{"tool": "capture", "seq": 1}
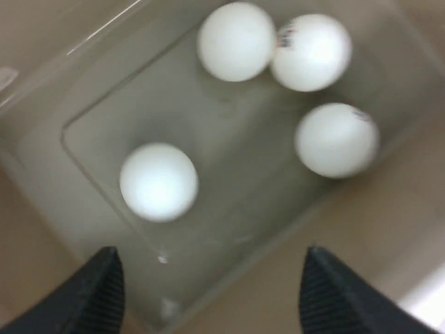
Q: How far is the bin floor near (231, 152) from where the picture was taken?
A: 23.7 cm
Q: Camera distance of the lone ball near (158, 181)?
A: 19.8 cm
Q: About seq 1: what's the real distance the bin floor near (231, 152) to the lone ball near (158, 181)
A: 5.5 cm
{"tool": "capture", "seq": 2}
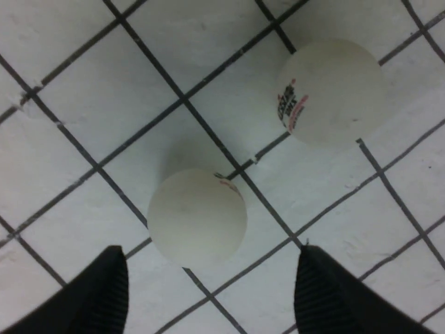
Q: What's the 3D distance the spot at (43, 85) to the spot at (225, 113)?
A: 7.5 cm
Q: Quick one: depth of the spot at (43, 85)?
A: 16.7 cm
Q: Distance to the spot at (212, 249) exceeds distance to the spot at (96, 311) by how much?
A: 7.0 cm
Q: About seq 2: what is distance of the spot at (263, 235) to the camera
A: 18.9 cm
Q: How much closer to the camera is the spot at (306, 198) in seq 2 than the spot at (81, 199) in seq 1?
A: 3.8 cm
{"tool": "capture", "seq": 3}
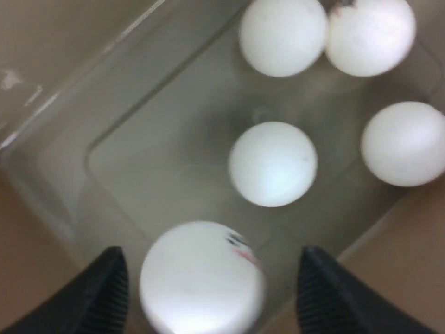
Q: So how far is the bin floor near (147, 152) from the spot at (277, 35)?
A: 8.4 cm
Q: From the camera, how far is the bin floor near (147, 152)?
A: 21.1 cm
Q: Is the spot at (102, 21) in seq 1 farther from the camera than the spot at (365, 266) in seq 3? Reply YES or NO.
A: YES
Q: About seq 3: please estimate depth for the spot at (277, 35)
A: 18.0 cm
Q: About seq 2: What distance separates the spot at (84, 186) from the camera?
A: 17.7 cm
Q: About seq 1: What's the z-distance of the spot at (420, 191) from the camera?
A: 20.0 cm
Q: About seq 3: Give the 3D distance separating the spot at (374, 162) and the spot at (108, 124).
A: 12.9 cm
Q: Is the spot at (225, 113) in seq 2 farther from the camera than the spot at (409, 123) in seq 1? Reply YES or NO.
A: NO
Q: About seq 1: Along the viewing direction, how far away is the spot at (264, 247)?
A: 23.3 cm
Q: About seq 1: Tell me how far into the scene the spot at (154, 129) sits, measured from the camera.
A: 23.3 cm
